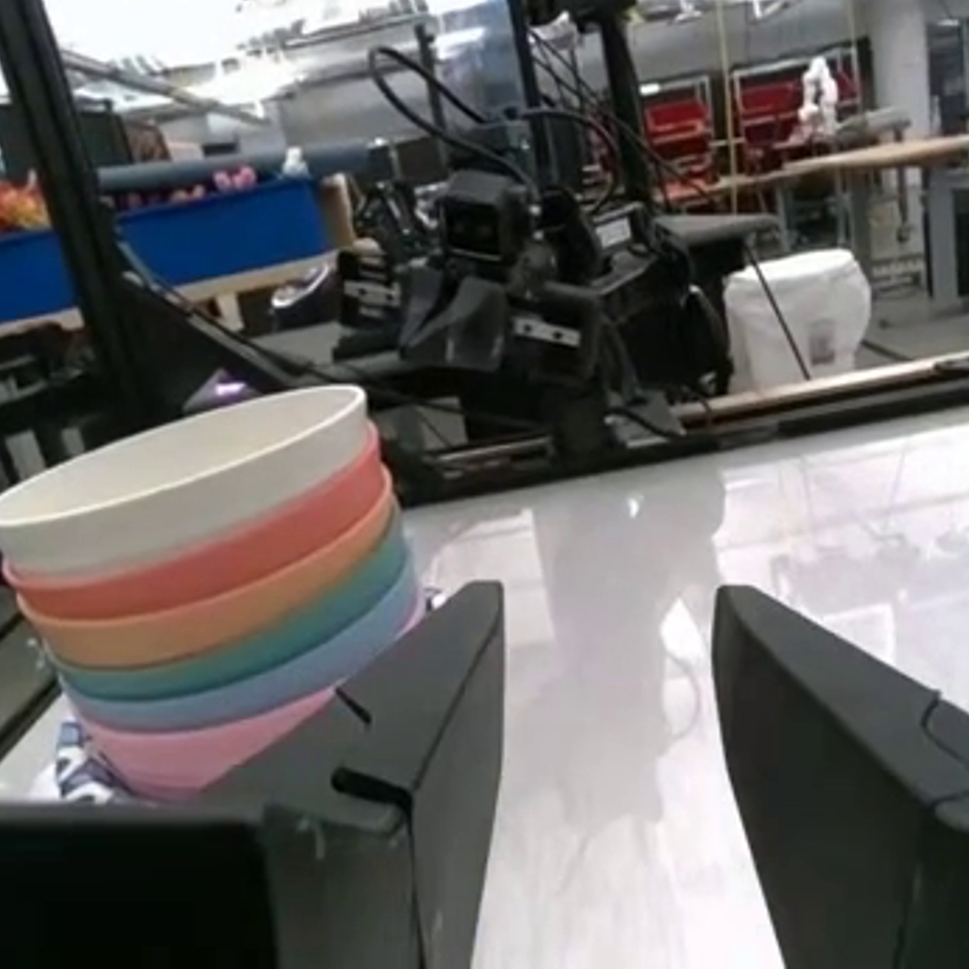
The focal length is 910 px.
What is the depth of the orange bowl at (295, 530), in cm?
31.1
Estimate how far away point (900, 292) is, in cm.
443.0
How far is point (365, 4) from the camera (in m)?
3.552
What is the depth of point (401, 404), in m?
0.983
